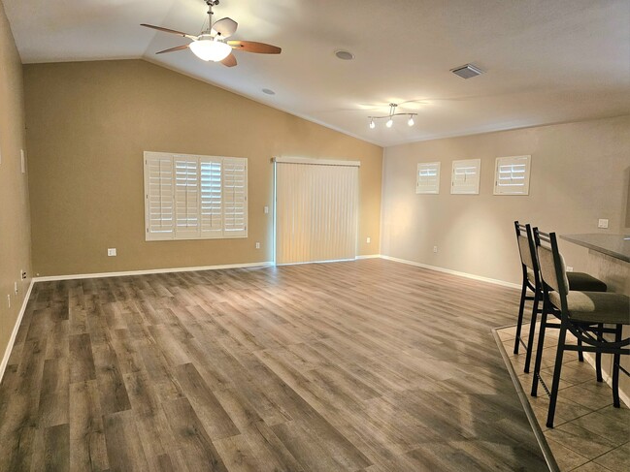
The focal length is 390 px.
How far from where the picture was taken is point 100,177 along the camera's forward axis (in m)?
6.30

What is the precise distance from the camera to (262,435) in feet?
7.41

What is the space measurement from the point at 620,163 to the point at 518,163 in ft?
4.54

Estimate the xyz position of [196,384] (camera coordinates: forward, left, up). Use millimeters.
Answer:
(2858, 870, -1091)

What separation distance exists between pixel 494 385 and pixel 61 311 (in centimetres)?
460

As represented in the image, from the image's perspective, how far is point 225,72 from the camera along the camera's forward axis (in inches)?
247

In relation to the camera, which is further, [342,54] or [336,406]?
[342,54]

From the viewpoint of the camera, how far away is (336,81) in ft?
18.3

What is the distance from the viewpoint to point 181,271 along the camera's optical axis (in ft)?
22.9

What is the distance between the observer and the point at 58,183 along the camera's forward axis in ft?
19.8

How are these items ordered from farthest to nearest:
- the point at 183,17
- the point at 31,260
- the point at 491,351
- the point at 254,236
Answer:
the point at 254,236, the point at 31,260, the point at 183,17, the point at 491,351

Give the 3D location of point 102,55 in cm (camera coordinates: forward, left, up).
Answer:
(596, 326, 277)

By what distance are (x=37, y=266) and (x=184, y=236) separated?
7.30 feet

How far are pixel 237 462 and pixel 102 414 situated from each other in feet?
3.36

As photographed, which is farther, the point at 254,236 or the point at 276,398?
the point at 254,236

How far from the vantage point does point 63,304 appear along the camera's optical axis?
4.81m

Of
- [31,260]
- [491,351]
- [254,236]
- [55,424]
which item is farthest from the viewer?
[254,236]

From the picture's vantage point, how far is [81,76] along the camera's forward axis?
6050 millimetres

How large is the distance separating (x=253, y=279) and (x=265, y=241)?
1.44 metres

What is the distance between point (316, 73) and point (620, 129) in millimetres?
4034

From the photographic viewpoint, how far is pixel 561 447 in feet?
7.14

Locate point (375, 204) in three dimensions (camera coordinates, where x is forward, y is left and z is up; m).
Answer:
(9.13, -1.41, 0.75)

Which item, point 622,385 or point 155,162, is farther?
point 155,162
